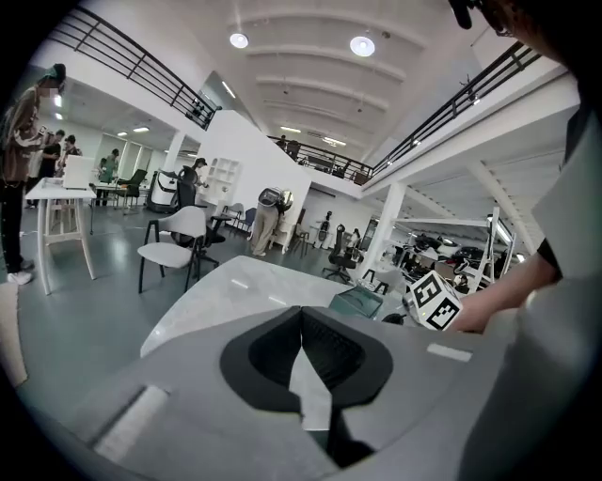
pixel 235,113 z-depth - 354 cm
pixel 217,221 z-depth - 148 cm
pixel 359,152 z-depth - 789 cm
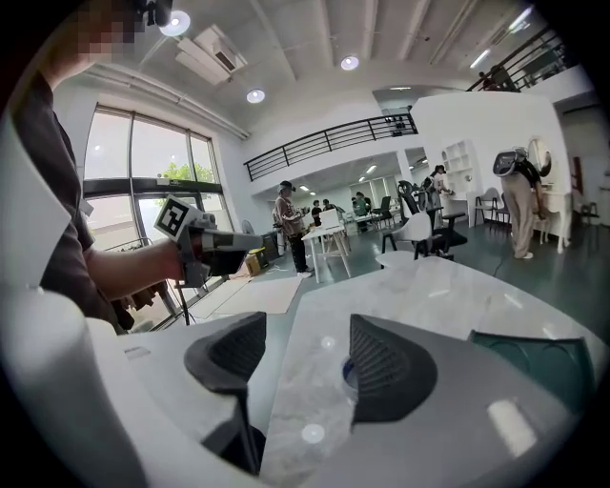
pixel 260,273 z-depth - 358 cm
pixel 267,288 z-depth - 260 cm
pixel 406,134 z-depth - 393 cm
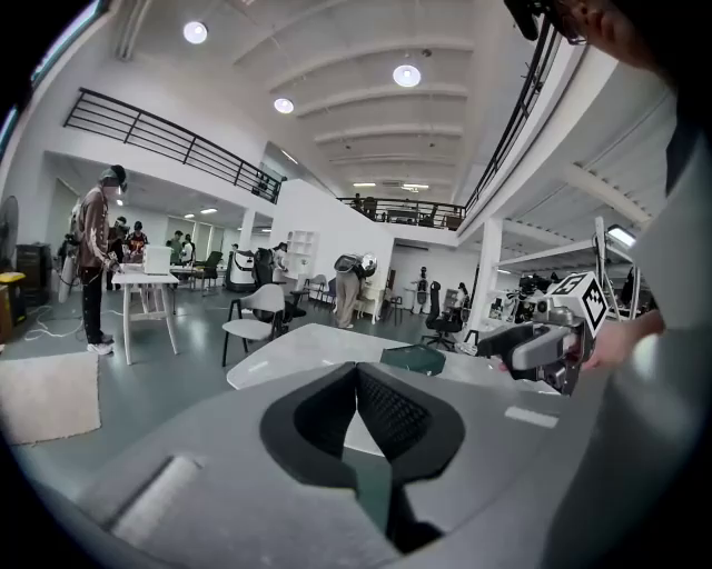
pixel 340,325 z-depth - 315 cm
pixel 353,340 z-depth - 87 cm
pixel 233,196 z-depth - 382 cm
